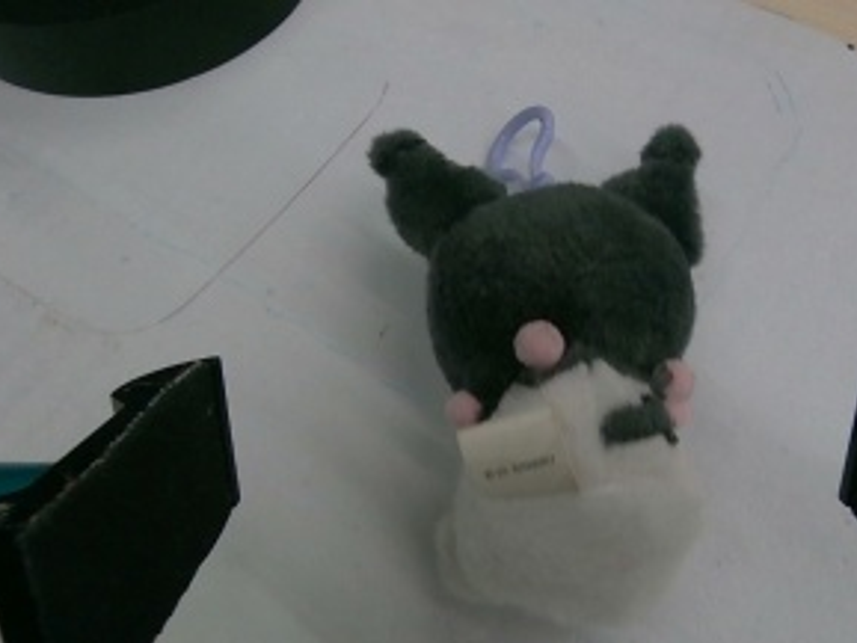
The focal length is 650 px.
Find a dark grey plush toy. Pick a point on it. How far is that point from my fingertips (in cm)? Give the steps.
Where the fingertips would meet: at (518, 392), depth ≈ 11.2 cm
Dark grey plush toy: at (561, 259), depth ≈ 13.7 cm
Ahead = object depth − fingertip depth = 13.7 − 11.2 = 2.5 cm
Right of the fingertips ≈ 1.1 cm
Down from the fingertips ≈ -2.7 cm
Straight-line distance = √(ahead² + right² + down²) = √(2.5² + 1.1² + (-2.7)²) = 3.8 cm
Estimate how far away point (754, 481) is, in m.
0.17
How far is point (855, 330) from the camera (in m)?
0.19
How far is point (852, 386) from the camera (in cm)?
18.1
